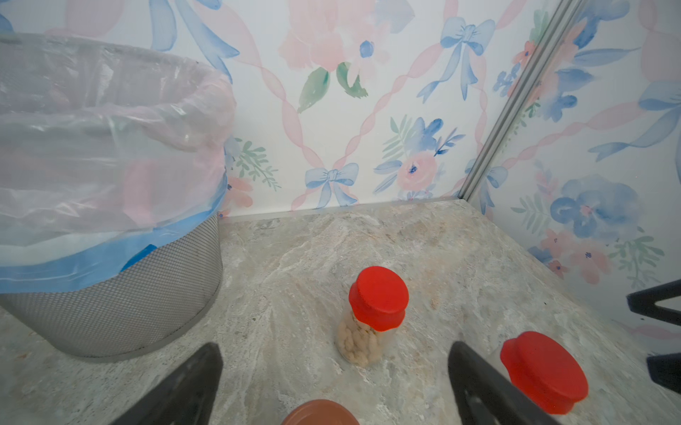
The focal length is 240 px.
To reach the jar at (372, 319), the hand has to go right.
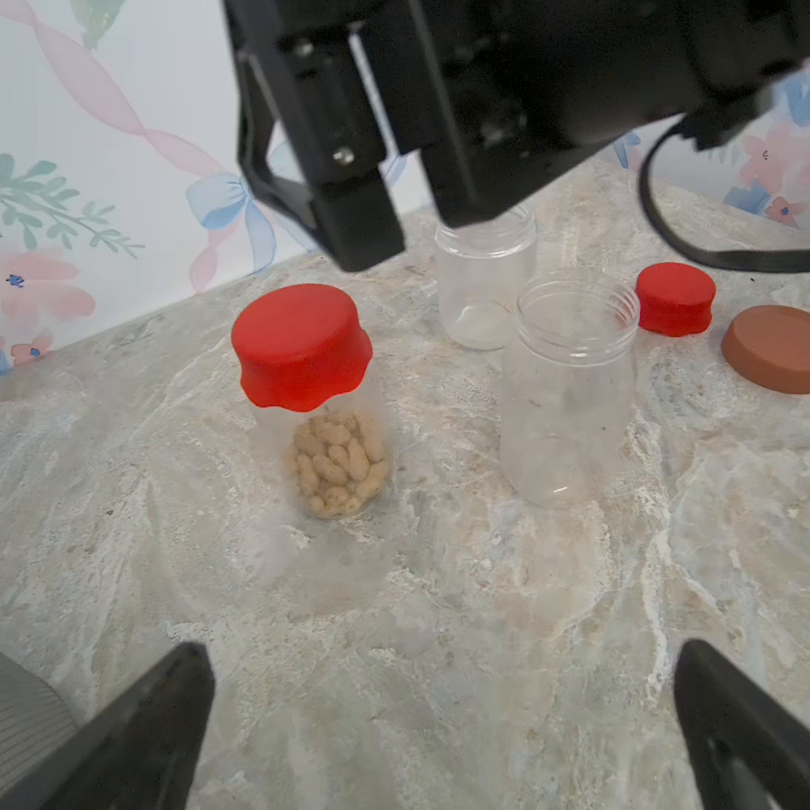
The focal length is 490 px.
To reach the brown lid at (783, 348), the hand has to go right.
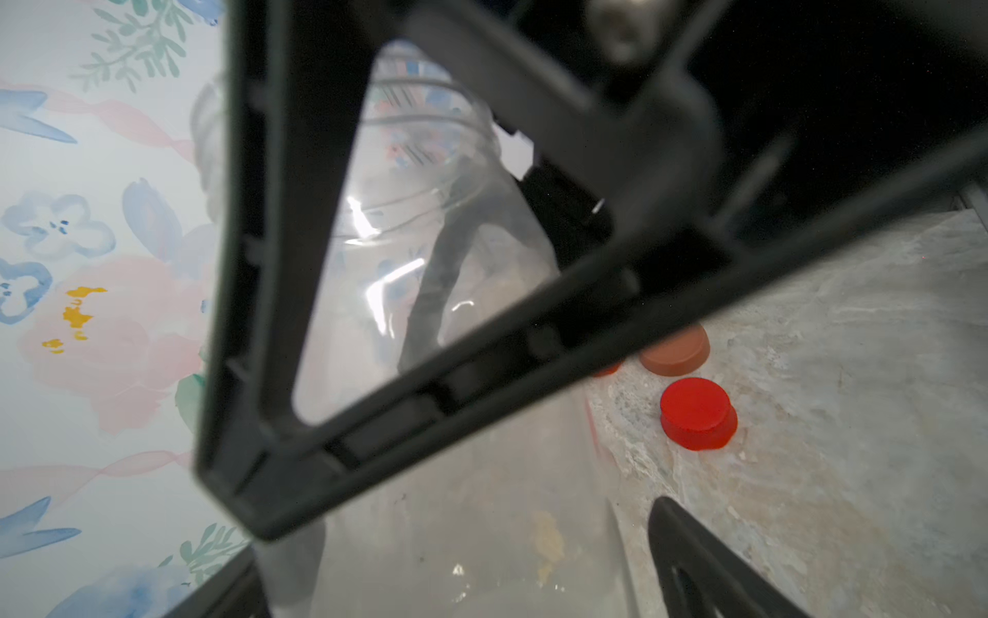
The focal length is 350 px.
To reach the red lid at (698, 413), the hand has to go right.
